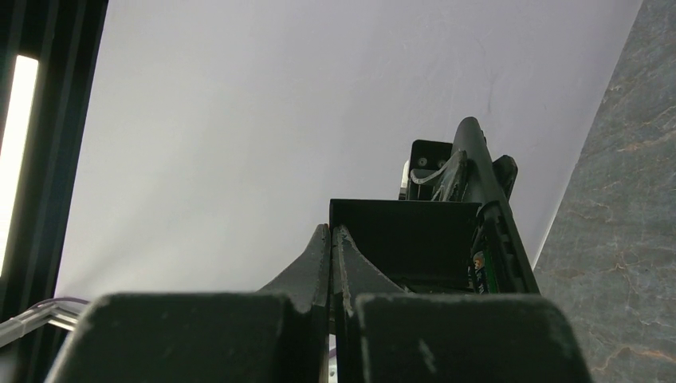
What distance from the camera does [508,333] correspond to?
3.2 centimetres

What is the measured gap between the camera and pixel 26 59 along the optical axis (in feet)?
5.440

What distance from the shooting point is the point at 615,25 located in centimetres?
59.9

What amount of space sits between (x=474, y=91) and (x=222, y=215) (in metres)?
0.554

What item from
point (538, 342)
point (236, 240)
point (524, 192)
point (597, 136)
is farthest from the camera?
point (236, 240)

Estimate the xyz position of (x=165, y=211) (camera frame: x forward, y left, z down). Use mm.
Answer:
(732, 365, 41)

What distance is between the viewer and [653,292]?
36.1 centimetres

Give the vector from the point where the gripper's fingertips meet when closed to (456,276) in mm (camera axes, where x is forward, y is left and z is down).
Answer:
(6, -56, 21)

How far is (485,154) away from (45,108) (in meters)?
2.324

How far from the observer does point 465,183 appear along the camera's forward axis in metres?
0.174

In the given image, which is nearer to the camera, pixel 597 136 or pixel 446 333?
pixel 446 333

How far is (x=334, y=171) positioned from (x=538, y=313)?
0.654 metres

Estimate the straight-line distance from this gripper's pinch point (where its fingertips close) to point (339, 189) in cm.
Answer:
53.9

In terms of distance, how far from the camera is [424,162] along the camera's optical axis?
1.041ft

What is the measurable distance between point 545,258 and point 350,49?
50.4cm

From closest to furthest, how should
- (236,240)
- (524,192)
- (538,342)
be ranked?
1. (538,342)
2. (524,192)
3. (236,240)

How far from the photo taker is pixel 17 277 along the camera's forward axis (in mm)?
1942

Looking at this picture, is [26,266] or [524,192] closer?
[524,192]

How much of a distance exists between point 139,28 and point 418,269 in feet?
2.551

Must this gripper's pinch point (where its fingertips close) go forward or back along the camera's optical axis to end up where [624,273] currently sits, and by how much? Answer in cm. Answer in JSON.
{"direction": "forward", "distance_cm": 25.4}

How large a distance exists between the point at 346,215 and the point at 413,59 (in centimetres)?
57.2

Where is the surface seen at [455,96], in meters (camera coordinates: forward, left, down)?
(0.644, -0.224, -0.181)

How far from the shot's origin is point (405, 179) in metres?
0.324

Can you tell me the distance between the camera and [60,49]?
1.781 meters

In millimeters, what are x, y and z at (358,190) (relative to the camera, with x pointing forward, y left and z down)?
(685, -44, -5)

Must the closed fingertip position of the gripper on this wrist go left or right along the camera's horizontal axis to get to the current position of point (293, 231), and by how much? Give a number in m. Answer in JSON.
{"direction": "left", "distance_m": 0.086}

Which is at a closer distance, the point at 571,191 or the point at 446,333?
the point at 446,333
